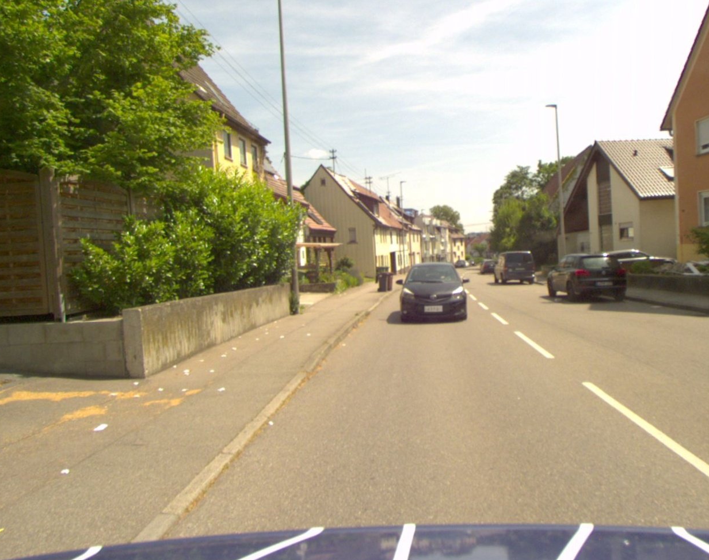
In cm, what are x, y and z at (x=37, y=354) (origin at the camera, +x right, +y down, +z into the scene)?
(-393, 92, 715)

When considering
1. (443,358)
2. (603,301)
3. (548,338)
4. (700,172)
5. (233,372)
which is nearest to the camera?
(233,372)

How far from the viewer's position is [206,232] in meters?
10.8

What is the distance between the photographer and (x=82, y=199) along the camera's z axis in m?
7.82

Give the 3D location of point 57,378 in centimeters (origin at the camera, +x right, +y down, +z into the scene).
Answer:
(-367, 123, 712)

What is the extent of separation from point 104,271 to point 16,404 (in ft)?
7.38

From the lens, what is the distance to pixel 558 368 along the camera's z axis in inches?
294

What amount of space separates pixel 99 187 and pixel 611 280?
14.5m

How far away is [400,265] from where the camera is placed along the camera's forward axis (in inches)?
2181

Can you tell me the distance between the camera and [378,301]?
19.9 m

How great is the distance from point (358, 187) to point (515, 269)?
992 inches

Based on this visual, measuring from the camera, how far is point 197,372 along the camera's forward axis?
26.3ft

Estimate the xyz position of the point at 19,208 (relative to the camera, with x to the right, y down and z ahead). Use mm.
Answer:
(-4180, -919, 7142)

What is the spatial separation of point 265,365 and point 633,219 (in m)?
26.0

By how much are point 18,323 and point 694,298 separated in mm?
16490

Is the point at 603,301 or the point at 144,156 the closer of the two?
the point at 144,156

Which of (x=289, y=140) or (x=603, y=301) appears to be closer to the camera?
(x=289, y=140)

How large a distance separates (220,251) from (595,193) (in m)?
29.4

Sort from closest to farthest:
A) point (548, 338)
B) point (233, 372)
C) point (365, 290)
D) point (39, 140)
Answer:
point (39, 140)
point (233, 372)
point (548, 338)
point (365, 290)

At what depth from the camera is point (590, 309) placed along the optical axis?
1499cm

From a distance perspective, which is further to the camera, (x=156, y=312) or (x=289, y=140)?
(x=289, y=140)

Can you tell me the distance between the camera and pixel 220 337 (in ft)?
31.3

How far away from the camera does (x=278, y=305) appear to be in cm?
1339
